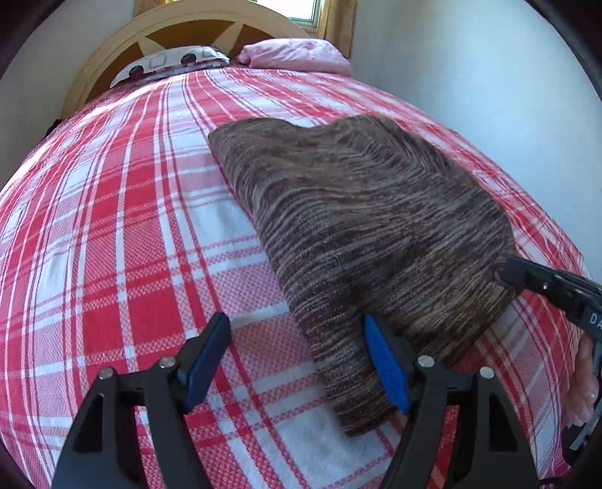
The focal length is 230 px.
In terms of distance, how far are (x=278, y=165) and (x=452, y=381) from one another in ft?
0.507

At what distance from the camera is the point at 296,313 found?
113 mm

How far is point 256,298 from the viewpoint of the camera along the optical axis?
0.131 metres

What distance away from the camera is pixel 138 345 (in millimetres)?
101

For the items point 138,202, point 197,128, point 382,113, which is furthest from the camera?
point 382,113

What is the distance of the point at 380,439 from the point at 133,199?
25.9 centimetres

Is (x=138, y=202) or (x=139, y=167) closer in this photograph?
(x=138, y=202)

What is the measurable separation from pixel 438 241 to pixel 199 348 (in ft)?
0.497

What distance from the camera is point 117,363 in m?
0.092

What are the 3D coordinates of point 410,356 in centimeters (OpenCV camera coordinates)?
(4.5, 3.9, 7.6)

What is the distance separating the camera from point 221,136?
0.190 metres

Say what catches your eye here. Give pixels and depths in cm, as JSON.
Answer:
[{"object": "brown striped knit garment", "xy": [368, 226], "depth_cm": 12.7}]

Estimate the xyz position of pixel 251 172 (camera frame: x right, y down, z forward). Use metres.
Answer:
(-0.029, -0.057, 0.148)

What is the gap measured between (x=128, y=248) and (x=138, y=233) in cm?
1.5

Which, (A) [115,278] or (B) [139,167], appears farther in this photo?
(B) [139,167]

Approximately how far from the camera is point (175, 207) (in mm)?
170

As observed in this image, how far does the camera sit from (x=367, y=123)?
21.1cm

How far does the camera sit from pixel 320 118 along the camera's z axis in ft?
1.114
